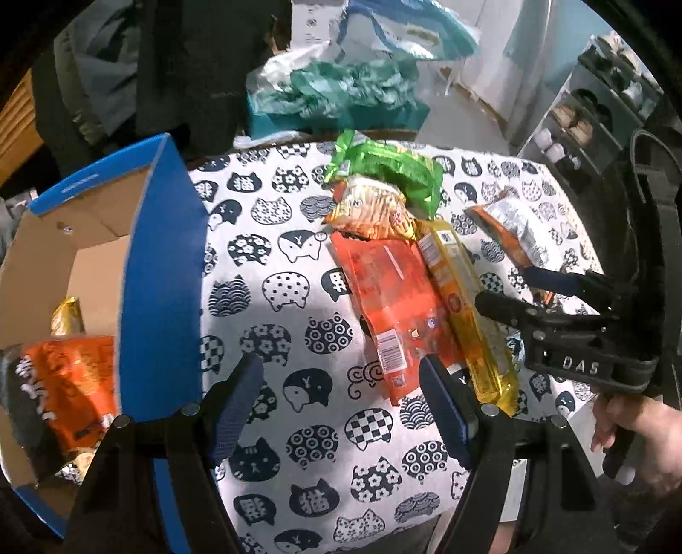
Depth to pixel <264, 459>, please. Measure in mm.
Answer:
162 mm
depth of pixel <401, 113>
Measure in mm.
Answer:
402 mm
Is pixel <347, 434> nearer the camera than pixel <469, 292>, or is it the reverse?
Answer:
Pixel <347, 434>
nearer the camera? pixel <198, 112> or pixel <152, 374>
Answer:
Pixel <152, 374>
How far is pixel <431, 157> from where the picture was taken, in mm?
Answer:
308 mm
